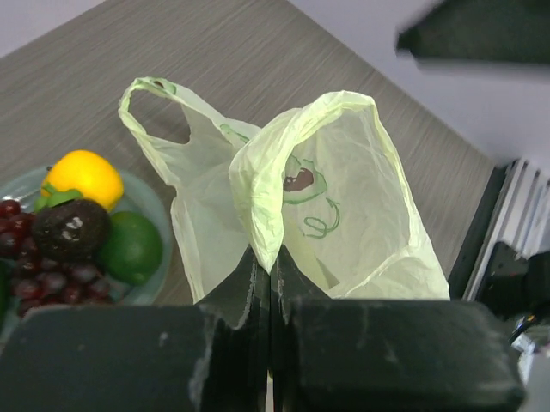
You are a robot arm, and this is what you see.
Say the depth of the dark round fruit located at [70, 227]. Use centimetres.
30.3 cm
Distance, the yellow lemon located at [83, 176] to the grey-blue plate located at [160, 206] in centimetres?
9.7 cm
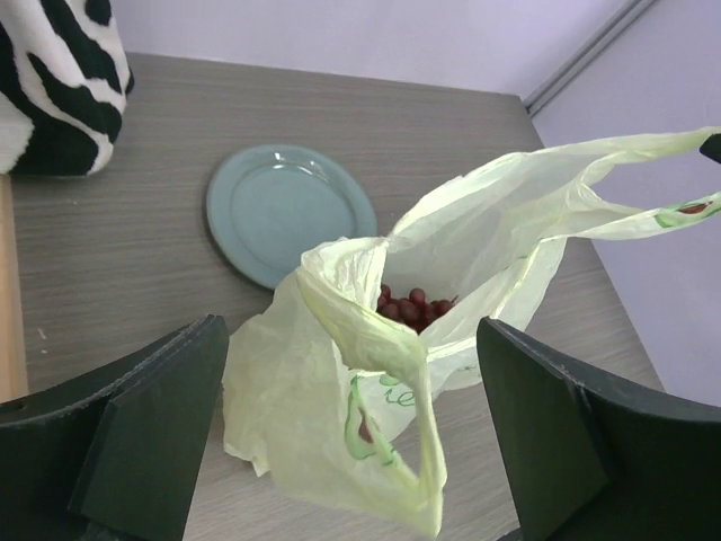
Say the depth of the spot at [127, 207]. Use centimetres.
48.9 cm
Distance, the spot at [176, 278] to the grey-blue plate located at [287, 209] in centimetres?
16.4 cm
